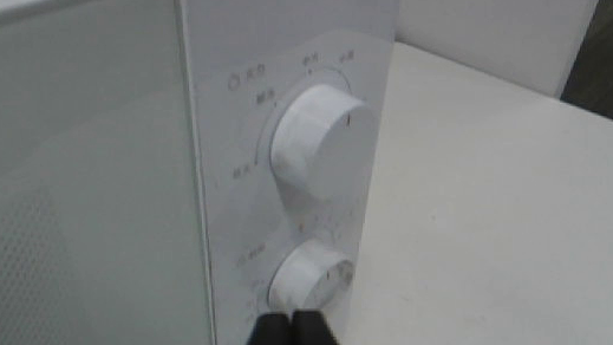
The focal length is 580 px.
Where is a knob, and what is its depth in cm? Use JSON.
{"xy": [324, 141], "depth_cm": 21.8}
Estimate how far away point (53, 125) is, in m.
0.148
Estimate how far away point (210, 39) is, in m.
0.178
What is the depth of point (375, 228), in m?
0.466
